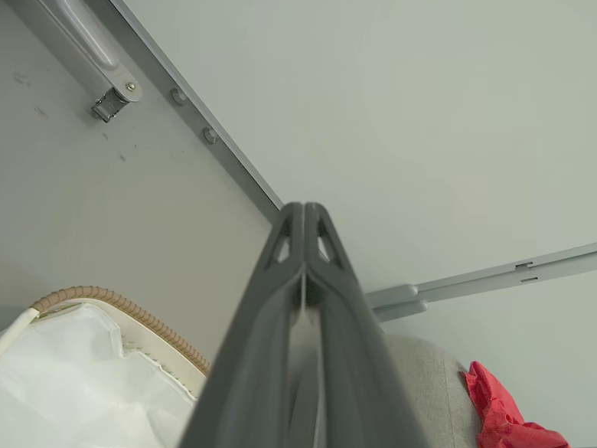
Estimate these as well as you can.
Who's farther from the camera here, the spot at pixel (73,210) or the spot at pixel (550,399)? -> The spot at pixel (550,399) is further away.
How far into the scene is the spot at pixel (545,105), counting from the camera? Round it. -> 58cm or so.
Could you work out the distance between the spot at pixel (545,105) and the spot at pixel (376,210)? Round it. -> Just about 35cm.
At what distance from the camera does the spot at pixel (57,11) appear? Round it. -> That's 47cm.
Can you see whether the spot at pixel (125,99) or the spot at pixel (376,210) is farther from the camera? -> It would be the spot at pixel (376,210).
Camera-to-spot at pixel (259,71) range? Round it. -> I'd estimate 63cm.
